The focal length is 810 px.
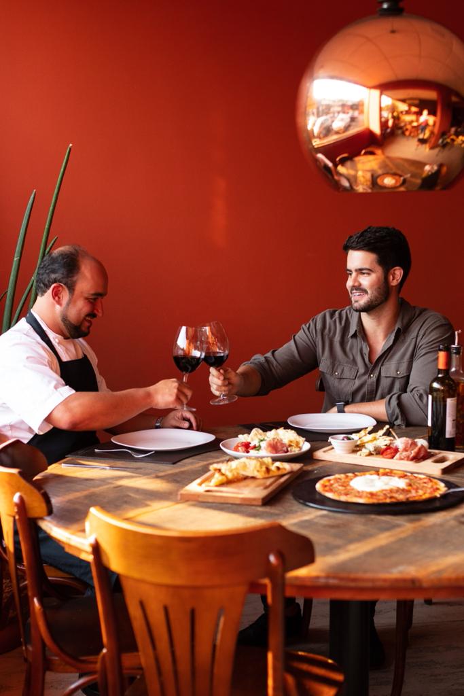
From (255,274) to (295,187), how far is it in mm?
469

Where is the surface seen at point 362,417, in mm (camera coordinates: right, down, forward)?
(422, 226, 2609)

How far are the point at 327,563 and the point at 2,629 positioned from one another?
70.0 inches

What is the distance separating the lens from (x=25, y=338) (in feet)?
8.57

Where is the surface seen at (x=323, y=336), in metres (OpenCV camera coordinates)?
(0.37, -0.05, 3.21)

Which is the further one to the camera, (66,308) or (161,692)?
(66,308)

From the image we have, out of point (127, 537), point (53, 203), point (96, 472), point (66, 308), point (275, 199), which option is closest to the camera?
point (127, 537)

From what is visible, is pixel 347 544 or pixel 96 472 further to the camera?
pixel 96 472

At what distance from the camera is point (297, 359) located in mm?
3260

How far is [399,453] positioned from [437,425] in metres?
0.22

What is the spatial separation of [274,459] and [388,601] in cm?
140

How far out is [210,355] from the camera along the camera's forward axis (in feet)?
7.75

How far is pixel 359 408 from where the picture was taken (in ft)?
9.02

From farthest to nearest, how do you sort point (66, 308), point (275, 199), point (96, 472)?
1. point (275, 199)
2. point (66, 308)
3. point (96, 472)

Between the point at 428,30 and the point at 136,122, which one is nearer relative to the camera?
the point at 428,30

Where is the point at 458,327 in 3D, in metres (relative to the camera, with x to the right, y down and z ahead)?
(1.15, -0.11, 4.09)

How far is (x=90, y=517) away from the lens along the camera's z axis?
145 cm

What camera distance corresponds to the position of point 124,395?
248 cm

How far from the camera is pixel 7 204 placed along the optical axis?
3721 mm

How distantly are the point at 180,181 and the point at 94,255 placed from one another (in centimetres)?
54

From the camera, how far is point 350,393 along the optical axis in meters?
3.09

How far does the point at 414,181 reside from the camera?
147 cm

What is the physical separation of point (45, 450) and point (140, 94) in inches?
77.3
